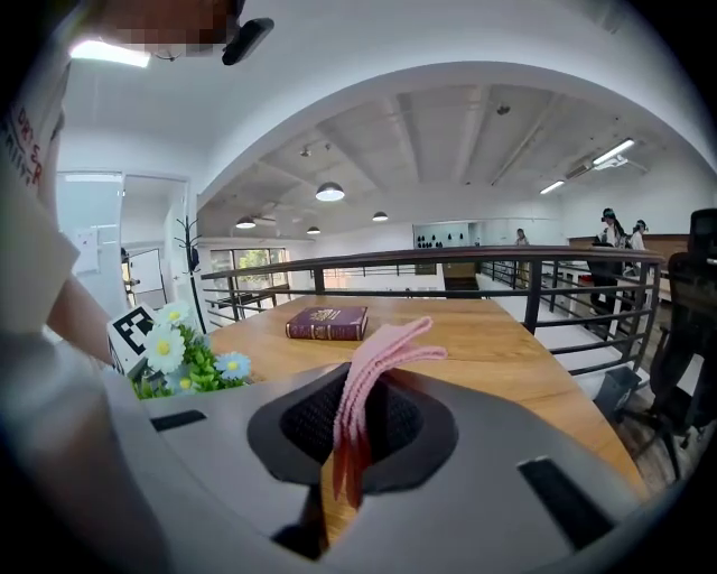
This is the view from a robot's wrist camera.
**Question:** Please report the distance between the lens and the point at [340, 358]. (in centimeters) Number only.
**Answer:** 35.4

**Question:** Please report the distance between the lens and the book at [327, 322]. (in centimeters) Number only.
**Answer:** 45.6

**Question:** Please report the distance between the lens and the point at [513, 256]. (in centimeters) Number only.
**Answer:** 62.9

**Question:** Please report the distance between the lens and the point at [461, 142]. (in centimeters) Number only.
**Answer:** 274.2

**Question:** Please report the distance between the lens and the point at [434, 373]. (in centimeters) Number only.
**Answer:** 27.8

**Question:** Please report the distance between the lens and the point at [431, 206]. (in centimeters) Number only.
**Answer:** 505.8

